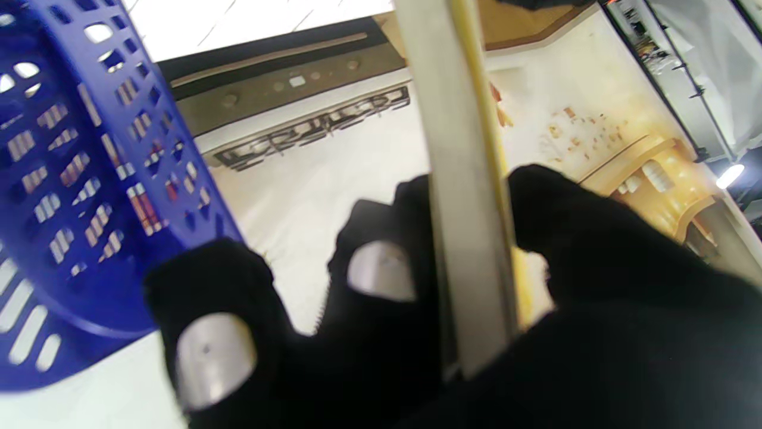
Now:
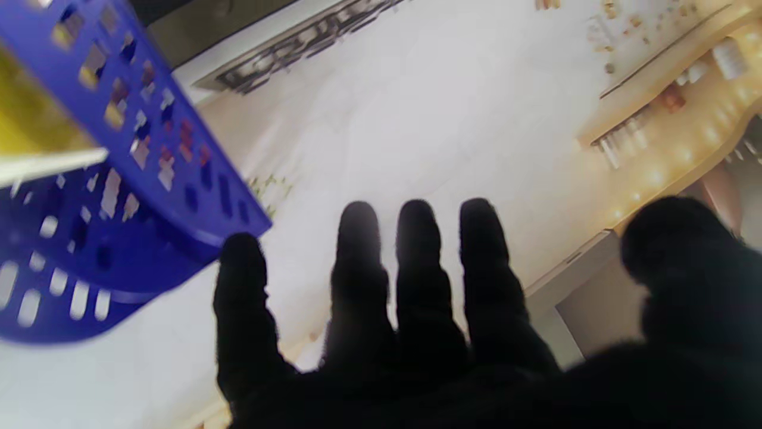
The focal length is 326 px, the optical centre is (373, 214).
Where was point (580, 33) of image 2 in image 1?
[534, 146]
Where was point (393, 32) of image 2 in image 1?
[378, 132]
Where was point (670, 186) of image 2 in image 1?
hidden
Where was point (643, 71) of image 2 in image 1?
[589, 179]
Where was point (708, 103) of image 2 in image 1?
[648, 208]
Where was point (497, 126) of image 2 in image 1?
hidden
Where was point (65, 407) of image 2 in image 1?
out of view
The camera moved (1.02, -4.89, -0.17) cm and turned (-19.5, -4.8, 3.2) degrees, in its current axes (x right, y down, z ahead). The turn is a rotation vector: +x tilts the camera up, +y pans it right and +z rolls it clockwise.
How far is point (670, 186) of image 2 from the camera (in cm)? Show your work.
In image 1: hidden, so can't triangulate
Estimated depth ≈ 46.8 cm
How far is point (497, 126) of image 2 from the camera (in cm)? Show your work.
In image 1: hidden, so can't triangulate
Estimated depth ≈ 46.7 cm
